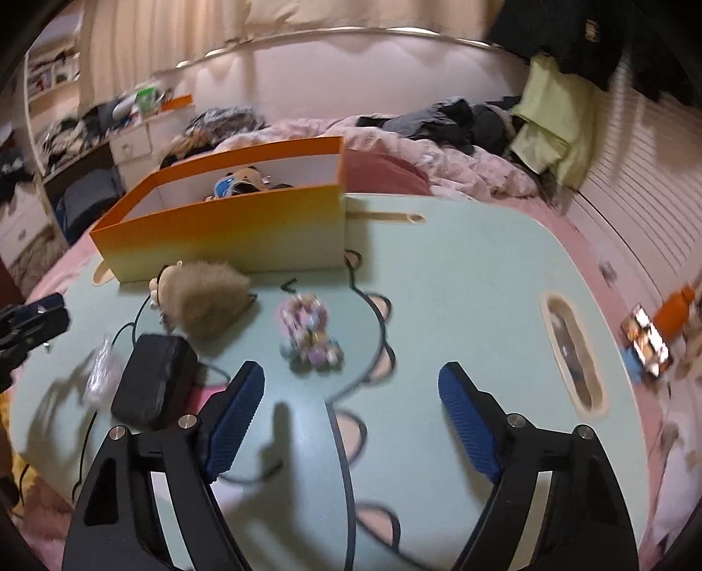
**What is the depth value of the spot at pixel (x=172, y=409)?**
105 mm

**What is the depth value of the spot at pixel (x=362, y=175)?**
313 mm

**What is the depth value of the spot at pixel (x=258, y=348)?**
151 mm

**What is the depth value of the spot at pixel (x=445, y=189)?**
465 mm

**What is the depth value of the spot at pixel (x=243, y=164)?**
247 mm

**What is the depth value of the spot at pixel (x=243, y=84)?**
1046 mm

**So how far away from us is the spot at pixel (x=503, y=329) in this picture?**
154 mm

